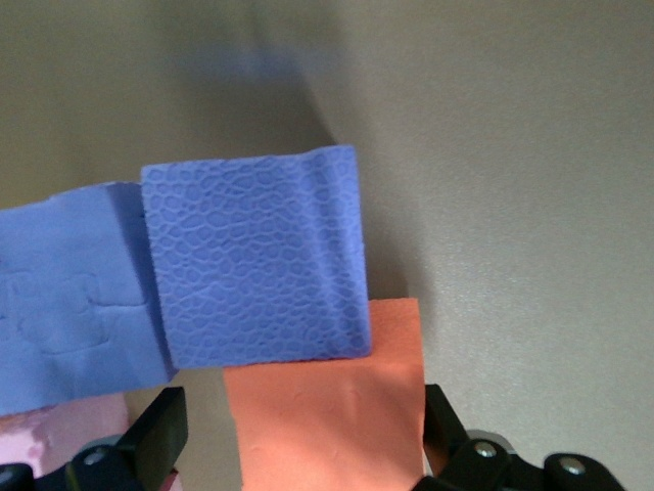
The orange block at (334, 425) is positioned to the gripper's right.
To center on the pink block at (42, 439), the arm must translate left.
